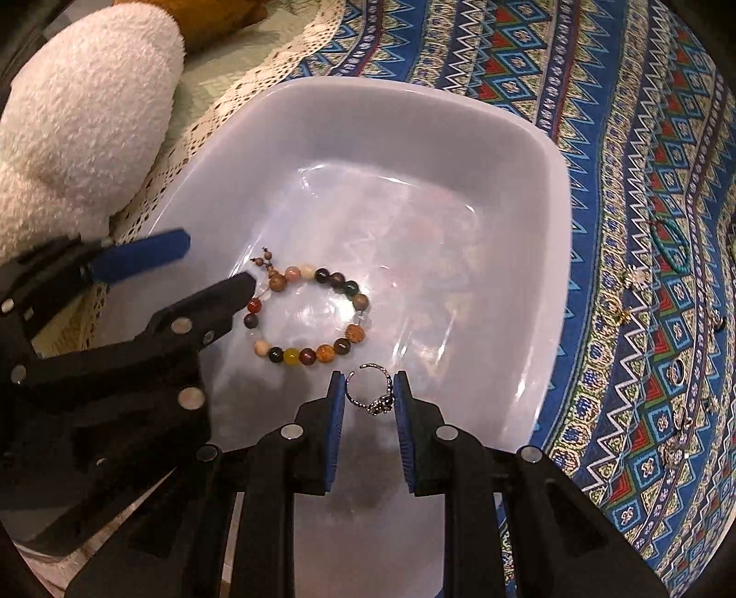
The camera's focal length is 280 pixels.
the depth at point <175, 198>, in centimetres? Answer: 13.2 cm
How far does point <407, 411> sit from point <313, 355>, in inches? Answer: 3.4 in
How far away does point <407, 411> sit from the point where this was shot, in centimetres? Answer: 9.1 cm
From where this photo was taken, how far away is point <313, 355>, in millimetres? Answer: 163 mm
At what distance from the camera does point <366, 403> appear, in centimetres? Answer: 13.0 cm
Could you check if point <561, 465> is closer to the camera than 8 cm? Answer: nope
